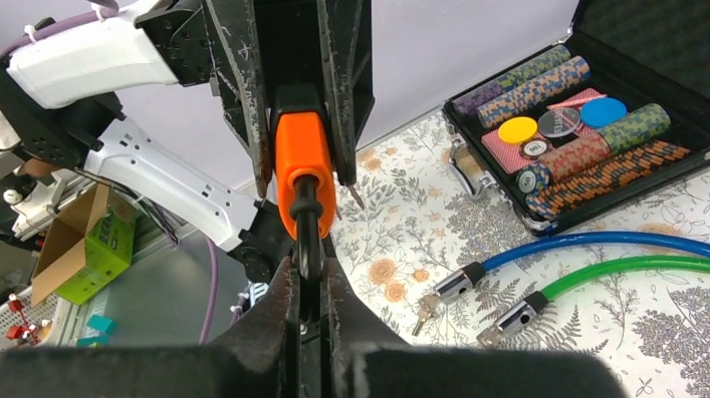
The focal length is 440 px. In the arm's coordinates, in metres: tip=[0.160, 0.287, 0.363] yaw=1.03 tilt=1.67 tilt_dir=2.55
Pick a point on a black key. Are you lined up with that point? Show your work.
Black key: at (309, 231)
Where the gripper would land if it went straight down: below the image
Gap right in the image ≈ 0.012 m
Gap up in the image ≈ -0.008 m, ignoring height (the point only appears above the landing spot because of the viewpoint)
Image right, in the arm's axes = (cos(yaw), sin(yaw)) = (cos(1.03), sin(1.03)) = (0.515, 0.857)
Image up, in the arm's axes = (-sin(yaw), cos(yaw)) = (-0.857, 0.515)
Move = gap right × image right + gap up × image up = 0.012 × (0.515, 0.857) + (-0.008) × (-0.857, 0.515) = (0.013, 0.006) m
Target = tip + move = (0.160, 0.287) + (0.013, 0.006) = (0.173, 0.293) m
Length of the move = √(0.013² + 0.006²) = 0.014 m
Lined up (within 0.02 m)? 0.014 < 0.02, so yes
